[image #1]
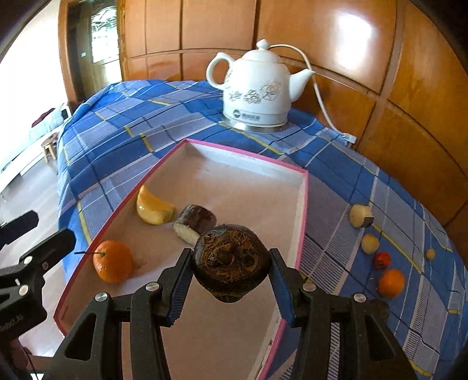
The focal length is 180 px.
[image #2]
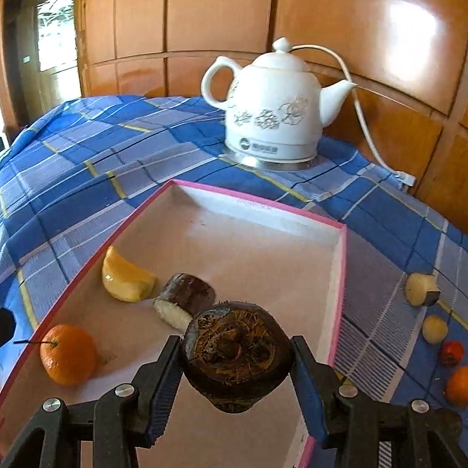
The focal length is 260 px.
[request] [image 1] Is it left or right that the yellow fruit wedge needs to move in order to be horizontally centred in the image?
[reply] Right
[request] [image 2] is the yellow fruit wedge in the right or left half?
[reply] Left
